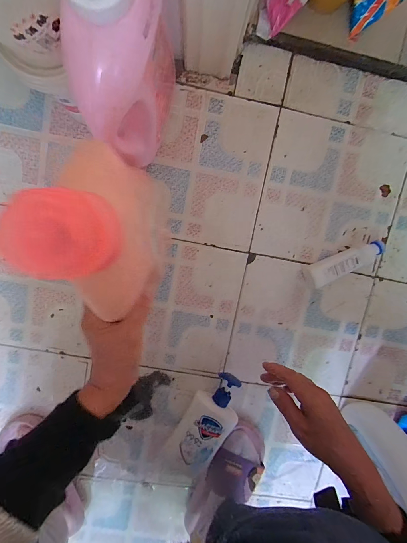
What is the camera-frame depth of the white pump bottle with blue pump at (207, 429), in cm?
49.5
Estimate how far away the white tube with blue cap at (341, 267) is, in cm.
48.0
